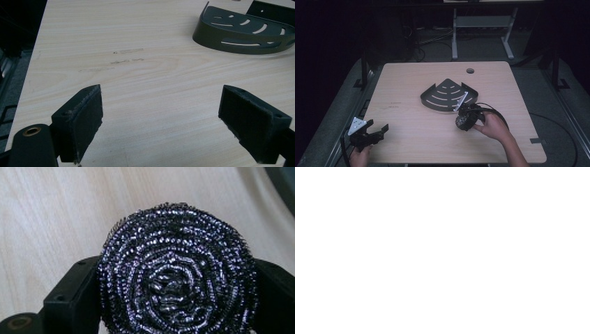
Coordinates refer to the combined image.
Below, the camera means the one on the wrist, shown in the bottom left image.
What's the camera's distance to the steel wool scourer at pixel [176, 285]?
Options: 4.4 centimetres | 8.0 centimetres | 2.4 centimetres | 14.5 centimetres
8.0 centimetres
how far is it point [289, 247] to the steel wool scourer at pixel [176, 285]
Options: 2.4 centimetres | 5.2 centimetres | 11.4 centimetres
11.4 centimetres
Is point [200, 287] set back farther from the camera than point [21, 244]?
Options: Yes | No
No
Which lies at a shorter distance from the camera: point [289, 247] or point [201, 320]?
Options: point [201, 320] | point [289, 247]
point [201, 320]
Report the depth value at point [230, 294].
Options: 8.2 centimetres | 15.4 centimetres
8.2 centimetres
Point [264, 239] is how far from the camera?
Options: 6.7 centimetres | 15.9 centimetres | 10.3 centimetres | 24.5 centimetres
15.9 centimetres
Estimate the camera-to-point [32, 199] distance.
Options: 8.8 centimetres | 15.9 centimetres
15.9 centimetres
